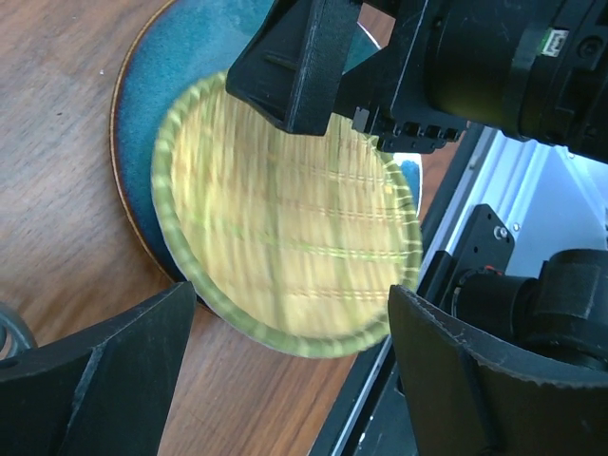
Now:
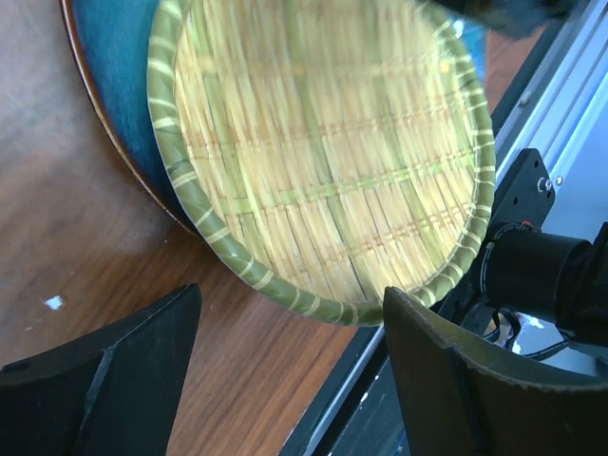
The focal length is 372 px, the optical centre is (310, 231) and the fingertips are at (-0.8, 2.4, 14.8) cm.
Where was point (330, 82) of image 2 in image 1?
[294, 172]
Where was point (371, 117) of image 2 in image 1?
[322, 205]
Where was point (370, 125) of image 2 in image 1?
[319, 210]
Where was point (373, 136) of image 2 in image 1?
[320, 218]
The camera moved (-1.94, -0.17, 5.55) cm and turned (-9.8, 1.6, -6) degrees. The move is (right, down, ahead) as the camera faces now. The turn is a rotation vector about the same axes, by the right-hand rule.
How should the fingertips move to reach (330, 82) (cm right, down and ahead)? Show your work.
Same point in image 1: (294, 172)
Lens distortion: small
Without the rotation = (294, 172) rotated by (9.8, -1.6, 6) degrees = (293, 102)
Parallax in x = 293 − 330 = -37 px
Pixels from centre = 293 − 310 = -17 px
Depth = (focal length × move right − pixels from centre × move ahead) ÷ parallax = (372 × (-1.94) − (-17) × 5.55) ÷ (-37) = (-721.68 − (-94.35)) ÷ (-37) = -627.33 ÷ (-37) = 17.0 cm
Right of the camera = (x − centre x) × depth ÷ focal length = (330 − 310) × 17.0 ÷ 372 = 0.9 cm
Down from the camera = (y − centre y) × depth ÷ focal length = (82 − 231) × 17.0 ÷ 372 = -6.8 cm
From the fingertips = (right, down, depth) − fingertips = (0.9, -6.8, 17.0) − (-0.8, 2.4, 14.8) = (1.7, -9.2, 2.2) cm
Between the fingers? no
